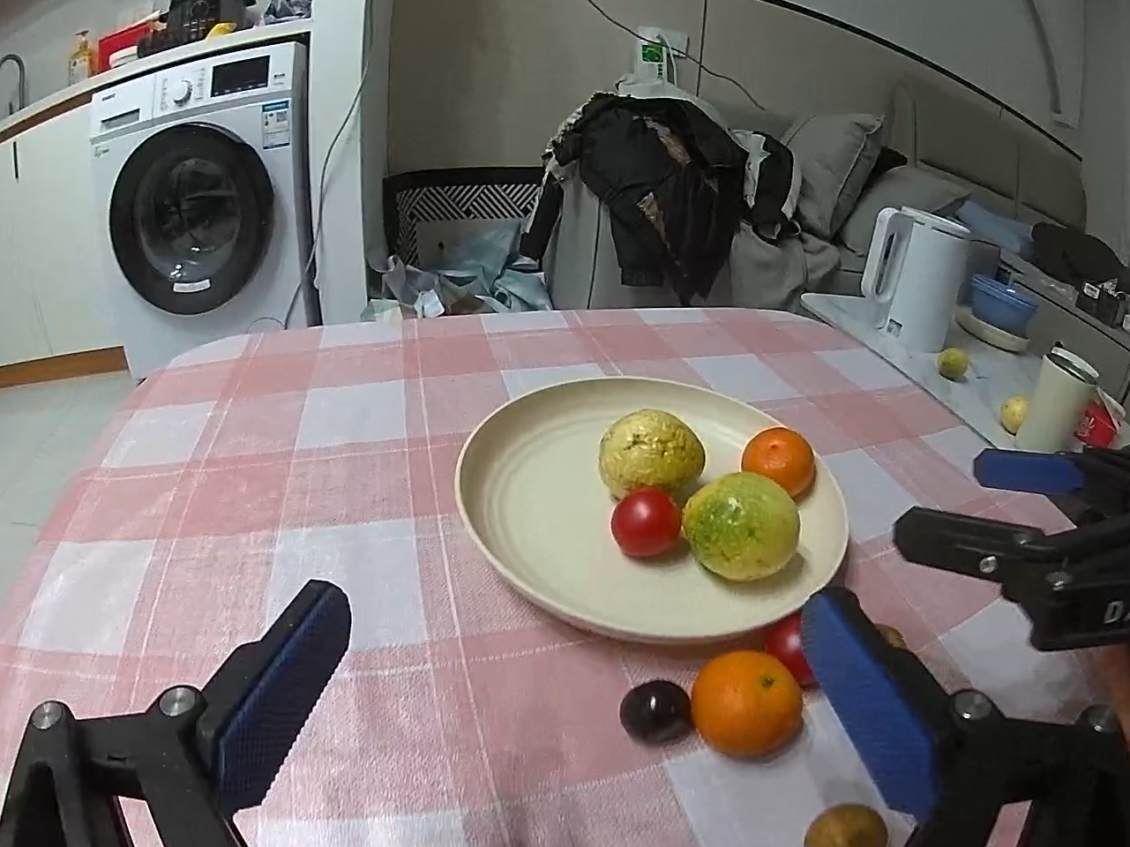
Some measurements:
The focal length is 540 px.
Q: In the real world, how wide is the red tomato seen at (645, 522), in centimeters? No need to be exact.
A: 3 centimeters
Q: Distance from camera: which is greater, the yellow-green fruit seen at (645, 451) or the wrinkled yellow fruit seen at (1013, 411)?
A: the wrinkled yellow fruit
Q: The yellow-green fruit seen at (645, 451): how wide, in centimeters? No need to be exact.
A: 5 centimeters
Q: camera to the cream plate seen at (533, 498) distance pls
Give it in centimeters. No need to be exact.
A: 28 centimeters
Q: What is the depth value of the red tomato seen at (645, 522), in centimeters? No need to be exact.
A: 24 centimeters
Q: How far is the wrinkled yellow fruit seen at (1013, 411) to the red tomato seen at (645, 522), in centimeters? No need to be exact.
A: 62 centimeters
